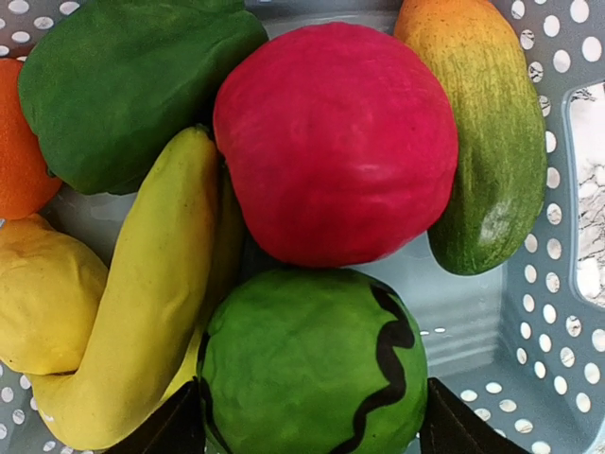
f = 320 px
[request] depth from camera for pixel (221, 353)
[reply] Roughly 0.079 metres from the viewpoint.
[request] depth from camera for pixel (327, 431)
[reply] Roughly 0.066 metres from the viewpoint.
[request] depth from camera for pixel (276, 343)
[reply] Roughly 0.075 metres from the viewpoint.
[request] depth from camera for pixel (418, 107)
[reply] Roughly 0.073 metres from the viewpoint.
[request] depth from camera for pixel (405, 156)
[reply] Roughly 0.071 metres from the viewpoint.
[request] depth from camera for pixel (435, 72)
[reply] Roughly 0.090 metres from the viewpoint.
